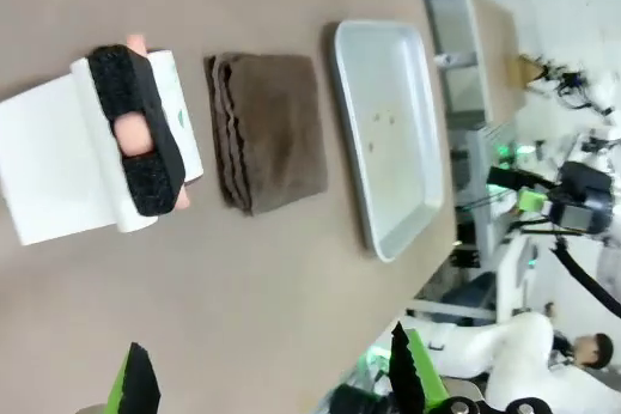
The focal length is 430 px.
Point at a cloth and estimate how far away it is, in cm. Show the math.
Position in the image: (267, 127)
Endpoints: (259, 56), (276, 207)
Size in the image = √((276 − 259)² + (207 − 56)²) = 152 px
Real size ≈ 16.7 cm
Depth = focal length × real size ÷ size in the image = 430 × 16.7 ÷ 152 = 47.2 cm
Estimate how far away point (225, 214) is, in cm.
43.0
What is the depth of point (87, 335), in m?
0.32
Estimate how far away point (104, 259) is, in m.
0.33
